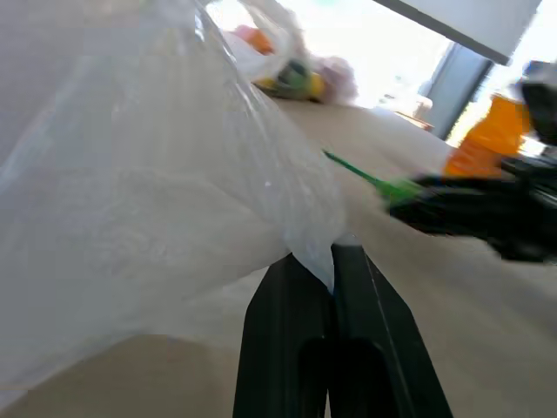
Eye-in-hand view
- depth reading for the surface at 323,246: 74 mm
- depth reading for the surface at 439,223: 214 mm
- depth reading for the surface at 332,260: 72 mm
- depth reading for the surface at 406,339: 60 mm
- depth reading for the surface at 519,252: 208 mm
- depth reading for the surface at 310,312: 62 mm
